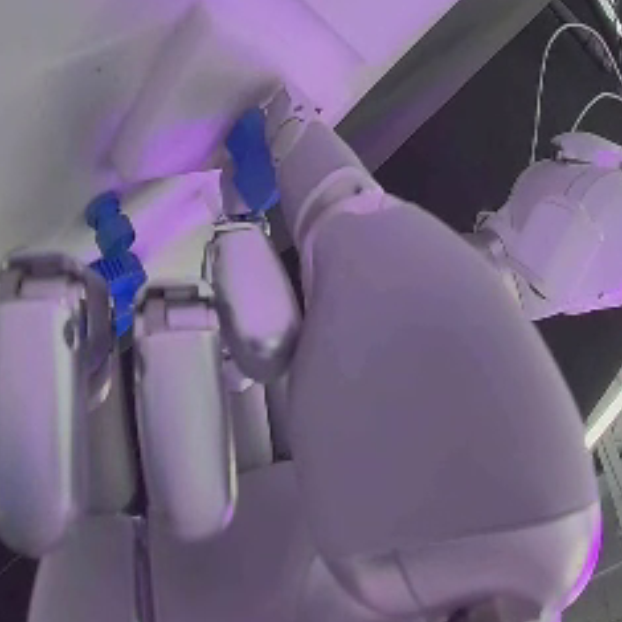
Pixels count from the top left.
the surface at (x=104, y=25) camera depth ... 0.058 m
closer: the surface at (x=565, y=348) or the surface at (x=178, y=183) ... The surface at (x=178, y=183)
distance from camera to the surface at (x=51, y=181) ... 0.082 m
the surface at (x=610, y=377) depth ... 1.033 m
